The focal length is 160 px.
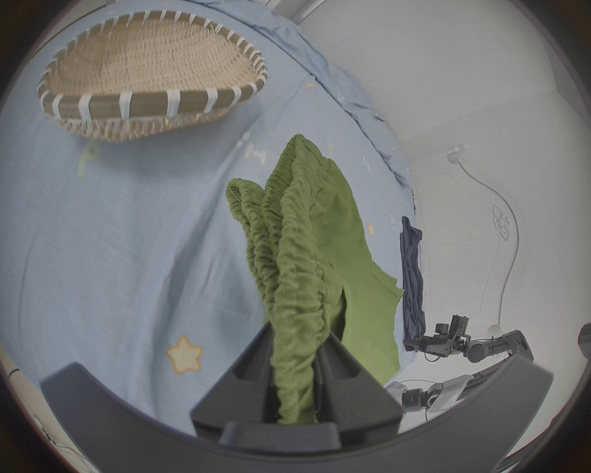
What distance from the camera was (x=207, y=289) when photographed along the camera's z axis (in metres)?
0.135

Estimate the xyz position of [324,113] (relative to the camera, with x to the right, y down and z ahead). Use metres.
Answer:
(0.081, -0.342, 0.371)

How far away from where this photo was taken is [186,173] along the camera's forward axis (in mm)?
138

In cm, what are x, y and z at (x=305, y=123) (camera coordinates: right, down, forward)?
(2.2, -24.1, 29.6)

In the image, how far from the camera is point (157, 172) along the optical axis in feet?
0.389

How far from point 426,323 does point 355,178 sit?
0.893 m

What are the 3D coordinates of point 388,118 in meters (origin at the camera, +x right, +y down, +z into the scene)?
(0.931, -1.175, 1.221)

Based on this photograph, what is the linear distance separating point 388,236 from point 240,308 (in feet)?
1.579

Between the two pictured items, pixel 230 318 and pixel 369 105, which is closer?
pixel 230 318

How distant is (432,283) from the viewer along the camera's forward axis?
724mm

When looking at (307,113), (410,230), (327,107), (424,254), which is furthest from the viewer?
(424,254)

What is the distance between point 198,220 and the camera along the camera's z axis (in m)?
0.141

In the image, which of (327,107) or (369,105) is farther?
(369,105)

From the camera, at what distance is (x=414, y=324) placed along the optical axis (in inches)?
20.36

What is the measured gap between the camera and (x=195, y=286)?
0.423 feet

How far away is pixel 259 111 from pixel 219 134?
10.0cm

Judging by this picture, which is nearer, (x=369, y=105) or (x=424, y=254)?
(x=369, y=105)

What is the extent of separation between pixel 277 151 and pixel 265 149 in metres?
0.023

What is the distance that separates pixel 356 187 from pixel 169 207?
1.271 feet

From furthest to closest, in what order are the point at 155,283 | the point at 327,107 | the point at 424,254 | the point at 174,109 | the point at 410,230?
the point at 424,254
the point at 410,230
the point at 327,107
the point at 155,283
the point at 174,109

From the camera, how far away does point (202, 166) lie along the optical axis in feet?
0.492

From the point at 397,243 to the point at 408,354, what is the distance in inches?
18.80

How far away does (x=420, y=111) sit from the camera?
1.027m
